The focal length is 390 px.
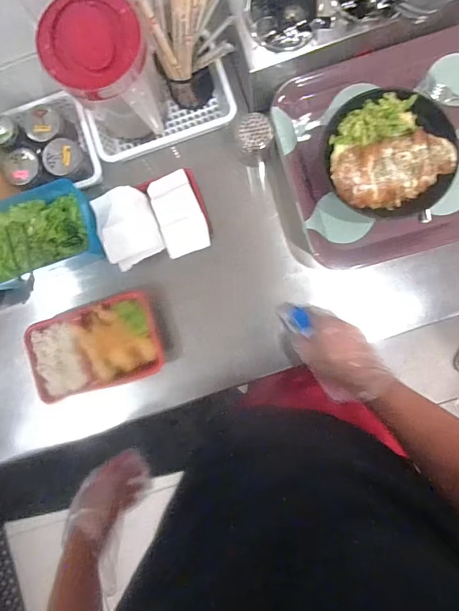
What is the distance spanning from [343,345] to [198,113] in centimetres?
48.1

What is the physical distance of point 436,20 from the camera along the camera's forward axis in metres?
0.576

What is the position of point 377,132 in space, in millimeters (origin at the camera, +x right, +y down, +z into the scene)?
(210, -247, 532)

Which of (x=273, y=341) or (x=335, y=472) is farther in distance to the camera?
(x=273, y=341)

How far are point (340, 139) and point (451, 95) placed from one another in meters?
0.208

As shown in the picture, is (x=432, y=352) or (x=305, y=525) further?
(x=432, y=352)

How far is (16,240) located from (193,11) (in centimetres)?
44.7

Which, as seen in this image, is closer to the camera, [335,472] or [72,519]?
[72,519]

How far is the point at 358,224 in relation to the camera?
0.591 metres

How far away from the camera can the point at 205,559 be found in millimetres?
656

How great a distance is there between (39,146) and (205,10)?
355 mm

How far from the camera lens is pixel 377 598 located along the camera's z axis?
0.610m

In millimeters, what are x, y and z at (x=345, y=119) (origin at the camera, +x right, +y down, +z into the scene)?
(165, -266, 531)

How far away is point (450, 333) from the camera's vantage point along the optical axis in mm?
1443

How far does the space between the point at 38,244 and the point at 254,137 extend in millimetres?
391

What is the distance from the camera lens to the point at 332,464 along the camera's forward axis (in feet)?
2.276

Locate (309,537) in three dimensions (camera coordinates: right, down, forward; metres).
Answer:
(0.129, 0.364, 0.658)

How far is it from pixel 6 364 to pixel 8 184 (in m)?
0.334

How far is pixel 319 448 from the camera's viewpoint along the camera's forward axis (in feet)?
2.349

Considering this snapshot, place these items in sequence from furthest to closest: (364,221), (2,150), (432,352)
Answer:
(432,352) → (2,150) → (364,221)

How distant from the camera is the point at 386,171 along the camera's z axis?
527mm

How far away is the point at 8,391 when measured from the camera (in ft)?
2.562

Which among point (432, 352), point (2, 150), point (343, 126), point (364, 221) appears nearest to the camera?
point (343, 126)
